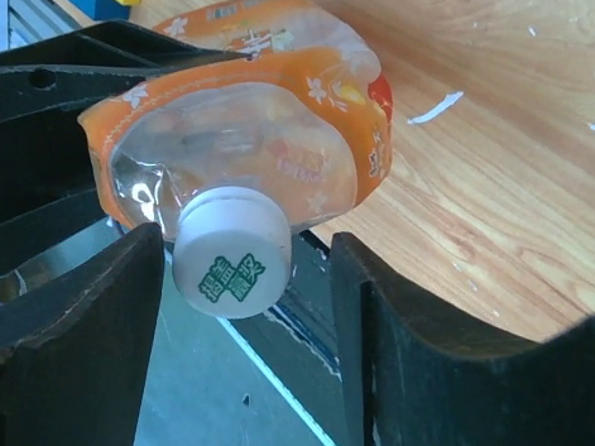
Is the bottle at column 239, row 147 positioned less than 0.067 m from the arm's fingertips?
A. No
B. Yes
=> B.
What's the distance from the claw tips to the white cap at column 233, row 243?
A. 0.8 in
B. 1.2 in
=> A.
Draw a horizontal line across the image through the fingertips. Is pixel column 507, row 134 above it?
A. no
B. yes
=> B.
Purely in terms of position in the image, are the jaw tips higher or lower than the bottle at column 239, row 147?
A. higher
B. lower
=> B.
